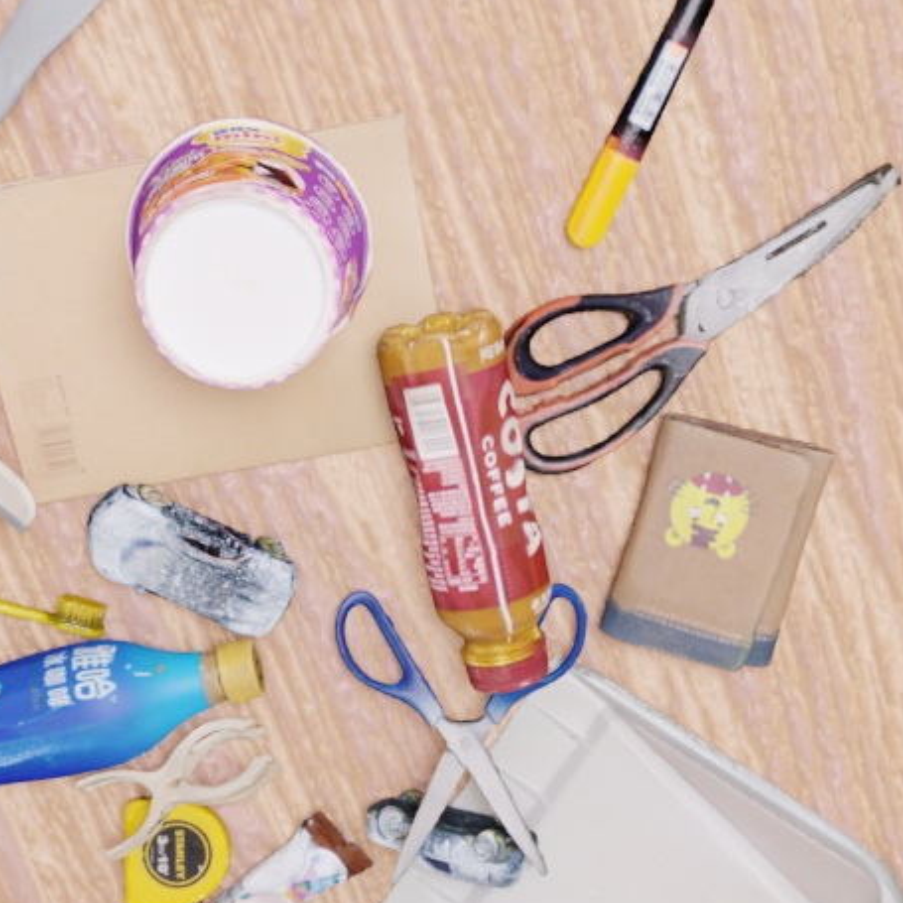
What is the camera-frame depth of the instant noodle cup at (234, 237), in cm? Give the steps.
Edge pixels: (248, 118), (248, 390)
Physical size parallel to the image plane ≈ 11.7 cm
Apparent size = 390 − 118 = 272 px
Focal length ≈ 1820 px
Depth = focal length × physical size ÷ apparent size = 1820 × 11.7 ÷ 272 = 78.3 cm
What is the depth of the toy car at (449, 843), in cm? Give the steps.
Edge pixels: (365, 811), (525, 865)
Physical size parallel to the image plane ≈ 8.6 cm
Apparent size = √((525 − 365)² + (865 − 811)²) = 169 px
Depth = focal length × physical size ÷ apparent size = 1820 × 8.6 ÷ 169 = 92.6 cm
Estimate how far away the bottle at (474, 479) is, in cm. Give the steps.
Edge pixels: (433, 314), (508, 689)
Physical size parallel to the image plane ≈ 17.8 cm
Apparent size = √((508 − 433)² + (689 − 314)²) = 382 px
Depth = focal length × physical size ÷ apparent size = 1820 × 17.8 ÷ 382 = 84.8 cm
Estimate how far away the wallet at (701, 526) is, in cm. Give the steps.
Edge pixels: (752, 430), (682, 657)
Physical size parallel to the image plane ≈ 11.6 cm
Apparent size = √((752 − 682)² + (657 − 430)²) = 238 px
Depth = focal length × physical size ÷ apparent size = 1820 × 11.6 ÷ 238 = 88.7 cm
